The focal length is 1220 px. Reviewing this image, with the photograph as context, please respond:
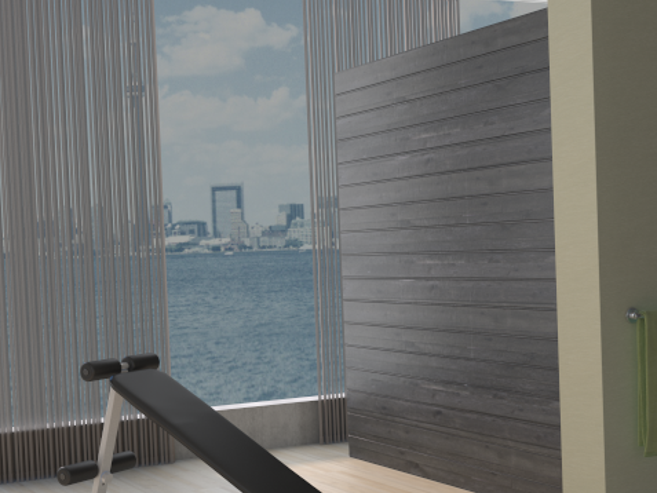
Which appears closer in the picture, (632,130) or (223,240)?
(632,130)

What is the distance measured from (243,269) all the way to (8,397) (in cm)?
2974

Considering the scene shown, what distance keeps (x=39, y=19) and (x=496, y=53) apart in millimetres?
2537

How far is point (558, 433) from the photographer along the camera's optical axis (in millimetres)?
5155

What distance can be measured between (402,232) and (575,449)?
8.74ft

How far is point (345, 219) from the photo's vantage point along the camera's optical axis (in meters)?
6.77

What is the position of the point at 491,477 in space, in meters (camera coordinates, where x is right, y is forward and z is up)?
(0.75, 5.60, -1.06)

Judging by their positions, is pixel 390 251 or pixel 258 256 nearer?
pixel 390 251

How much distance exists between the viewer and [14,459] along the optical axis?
6.49m

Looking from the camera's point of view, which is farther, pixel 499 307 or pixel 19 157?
pixel 19 157

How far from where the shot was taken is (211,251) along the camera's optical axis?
36.2m

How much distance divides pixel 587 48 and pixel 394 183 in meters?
2.75

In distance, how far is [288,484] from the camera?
4.84 m

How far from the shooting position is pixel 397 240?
628cm

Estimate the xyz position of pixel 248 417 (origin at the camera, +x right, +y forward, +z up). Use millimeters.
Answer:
(-470, 7129, -1008)

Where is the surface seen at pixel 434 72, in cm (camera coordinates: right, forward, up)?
(51, 592, 83)

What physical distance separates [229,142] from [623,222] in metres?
32.9

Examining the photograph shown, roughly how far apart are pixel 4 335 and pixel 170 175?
30.1 meters

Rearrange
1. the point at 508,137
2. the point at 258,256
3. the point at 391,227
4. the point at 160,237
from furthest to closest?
the point at 258,256 → the point at 160,237 → the point at 391,227 → the point at 508,137

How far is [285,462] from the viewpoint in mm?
6734

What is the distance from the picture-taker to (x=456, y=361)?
19.1ft

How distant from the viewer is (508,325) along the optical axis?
214 inches

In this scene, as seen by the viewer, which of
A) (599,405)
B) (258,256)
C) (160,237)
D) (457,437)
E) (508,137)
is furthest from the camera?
(258,256)
